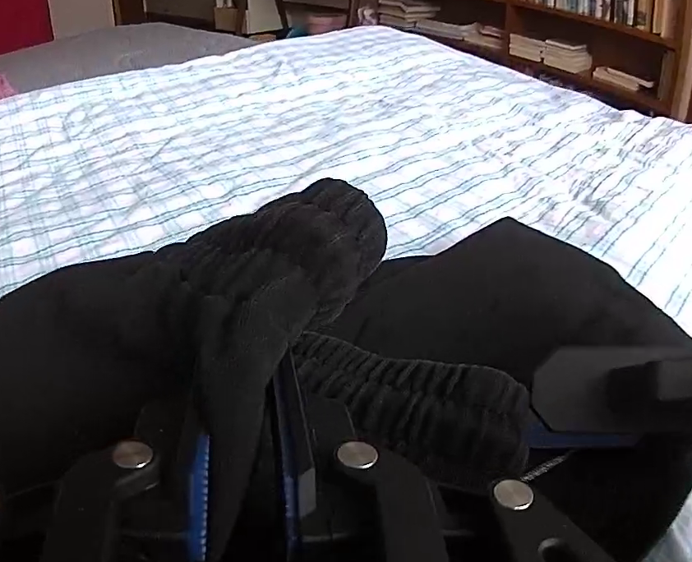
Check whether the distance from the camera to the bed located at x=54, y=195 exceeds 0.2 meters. Yep.
